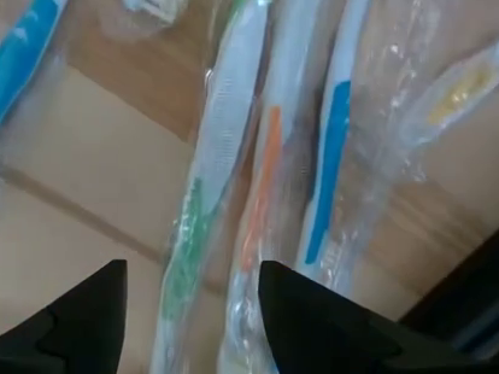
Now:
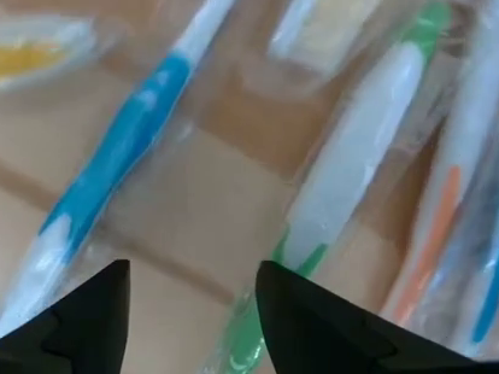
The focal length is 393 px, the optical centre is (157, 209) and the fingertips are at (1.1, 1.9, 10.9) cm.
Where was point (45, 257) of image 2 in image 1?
out of view
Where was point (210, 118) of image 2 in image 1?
[76, 56]
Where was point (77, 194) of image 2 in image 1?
out of view
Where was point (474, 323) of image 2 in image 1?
[307, 247]
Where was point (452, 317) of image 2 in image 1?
[294, 245]
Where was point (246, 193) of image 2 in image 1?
[116, 127]
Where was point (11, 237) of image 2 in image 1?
out of view
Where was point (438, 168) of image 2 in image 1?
[264, 109]
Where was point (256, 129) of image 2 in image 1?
[117, 68]
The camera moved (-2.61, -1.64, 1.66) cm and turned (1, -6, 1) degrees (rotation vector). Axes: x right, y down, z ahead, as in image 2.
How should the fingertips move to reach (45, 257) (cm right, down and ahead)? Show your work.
Same point in image 1: out of view, so can't triangulate
Depth by eye: about 10.9 cm
Right of the camera = (x - centre x) * depth / focal length = (45 - 157) * 10.9 / 393 = -3.1 cm
Down from the camera = (y - centre y) * depth / focal length = (257 - 209) * 10.9 / 393 = 1.3 cm
Offset = (right, down, depth) - fingertips = (-3.1, 1.3, 10.9) - (1.1, 1.9, 10.9) = (-4.2, -0.6, 0.0) cm
Between the fingers? maybe
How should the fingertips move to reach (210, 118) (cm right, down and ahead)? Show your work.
Same point in image 1: (76, 56)
Lens distortion: small
Corrected for the turn = (76, 56) rotated by (-1, 6, -1) degrees = (116, 67)
Disparity in x = 116 - 210 = -94 px
Pixels from centre = 116 - 157 = -41 px
Depth = (focal length * move right - pixels from centre * move ahead) / disparity = (393 * (-2.61) - (-41) * 1.66) / (-94) = (-1025.73 - (-68.06)) / (-94) = -957.67 / (-94) = 10.2 cm
Right of the camera = (x - centre x) * depth / focal length = (210 - 157) * 10.2 / 393 = 1.4 cm
Down from the camera = (y - centre y) * depth / focal length = (118 - 209) * 10.2 / 393 = -2.4 cm
Offset = (right, down, depth) - fingertips = (1.4, -2.4, 10.2) - (1.1, 1.9, 10.9) = (0.3, -4.3, -0.7) cm
Between the fingers? no
